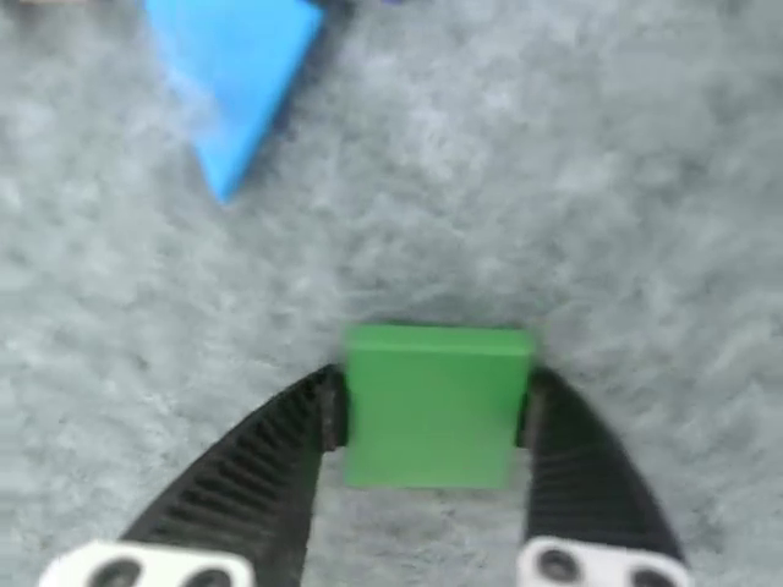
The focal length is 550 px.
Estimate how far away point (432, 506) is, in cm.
13.0
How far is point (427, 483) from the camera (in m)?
0.12
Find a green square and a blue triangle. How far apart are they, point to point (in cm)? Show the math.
Green square: at (436, 394), depth: about 10.7 cm
Blue triangle: at (233, 54), depth: about 8.5 cm
Offset in the image plane: about 6.5 cm
Depth offset = 10.7 - 8.5 = 2.2 cm
Distance = sqrt(offset in the image plane^2 + depth offset^2) = sqrt(6.5^2 + 2.2^2) = 6.9 cm
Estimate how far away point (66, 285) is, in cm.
10.7
